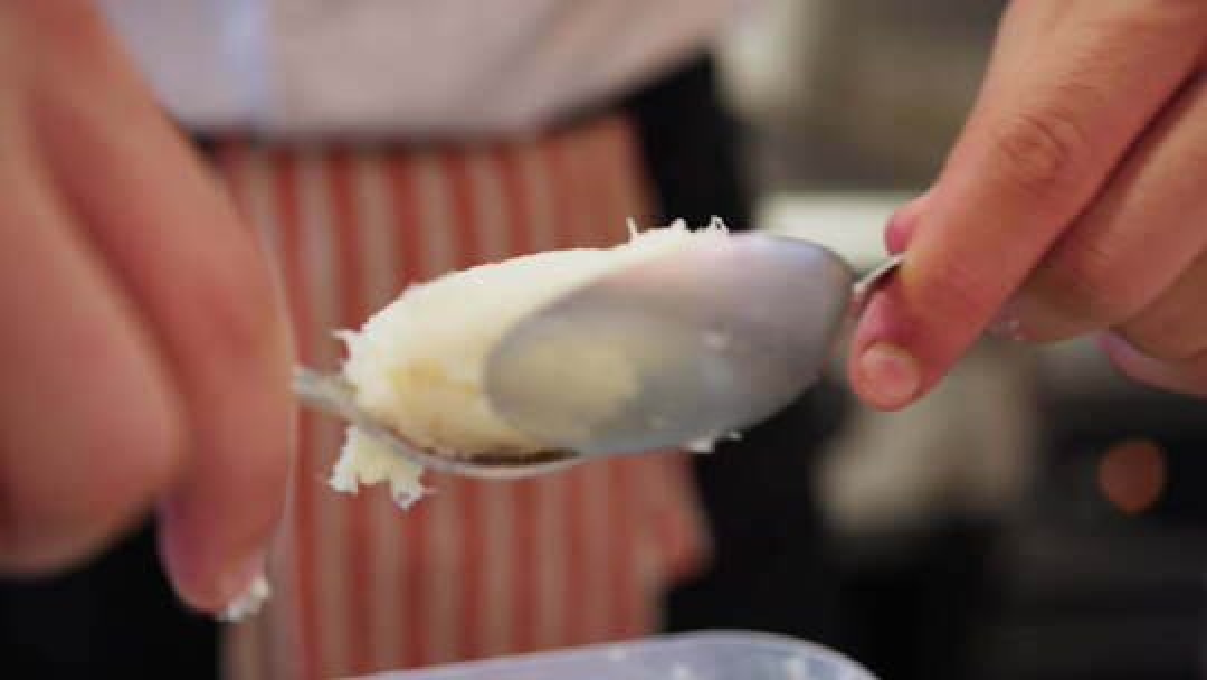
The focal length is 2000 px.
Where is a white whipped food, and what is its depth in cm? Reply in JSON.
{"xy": [457, 347], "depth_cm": 34.2}
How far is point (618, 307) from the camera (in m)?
0.332
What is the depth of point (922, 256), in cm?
36.6
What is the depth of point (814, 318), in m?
0.362
